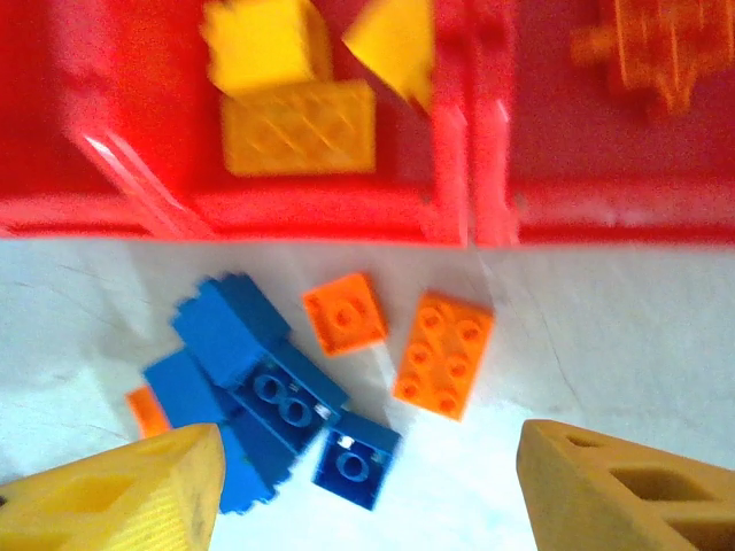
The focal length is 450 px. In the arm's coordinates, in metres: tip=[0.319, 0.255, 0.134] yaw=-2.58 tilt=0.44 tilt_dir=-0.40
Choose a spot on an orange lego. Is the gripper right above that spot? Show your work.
Orange lego: at (450, 333)
Going straight down, the gripper lands at: (430, 338)
Gap right in the image ≈ 0.007 m
Gap up in the image ≈ 0.002 m
Image right, in the arm's axes = (cos(yaw), sin(yaw)) = (cos(-2.58), sin(-2.58)) = (-0.846, -0.533)
Image up, in the arm's axes = (-sin(yaw), cos(yaw)) = (0.533, -0.846)
Move = gap right × image right + gap up × image up = 0.007 × (-0.846, -0.533) + 0.002 × (0.533, -0.846) = (-0.005, -0.005) m
Target = tip + move = (0.319, 0.255) + (-0.005, -0.005) = (0.314, 0.250) m
Distance to move = √((-0.005)² + (-0.005)²) = 0.007 m
Lined up (within 0.02 m)? 0.007 < 0.02, so yes
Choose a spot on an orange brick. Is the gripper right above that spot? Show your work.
Orange brick: at (141, 401)
Going straight down, the gripper lands at: (430, 338)
Gap right in the image ≈ -0.158 m
Gap up in the image ≈ -0.045 m
Image right, in the arm's axes = (cos(yaw), sin(yaw)) = (cos(-2.58), sin(-2.58)) = (-0.846, -0.533)
Image up, in the arm's axes = (-sin(yaw), cos(yaw)) = (0.533, -0.846)
Move = gap right × image right + gap up × image up = -0.158 × (-0.846, -0.533) + (-0.045) × (0.533, -0.846) = (0.110, 0.122) m
Target = tip + move = (0.319, 0.255) + (0.110, 0.122) = (0.429, 0.377) m
Distance to move = √(0.110² + 0.122²) = 0.164 m
Lined up (within 0.02 m)? 0.164 ≥ 0.02, so no
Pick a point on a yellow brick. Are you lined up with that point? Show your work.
Yellow brick: at (267, 43)
Going straight down, the gripper lands at: (430, 338)
Gap right in the image ≈ -0.059 m
Gap up in the image ≈ 0.117 m
Image right, in the arm's axes = (cos(yaw), sin(yaw)) = (cos(-2.58), sin(-2.58)) = (-0.846, -0.533)
Image up, in the arm's axes = (-sin(yaw), cos(yaw)) = (0.533, -0.846)
Move = gap right × image right + gap up × image up = -0.059 × (-0.846, -0.533) + 0.117 × (0.533, -0.846) = (0.112, -0.068) m
Target = tip + move = (0.319, 0.255) + (0.112, -0.068) = (0.431, 0.187) m
Distance to move = √(0.112² + (-0.068)²) = 0.131 m
Lined up (within 0.02 m)? 0.131 ≥ 0.02, so no
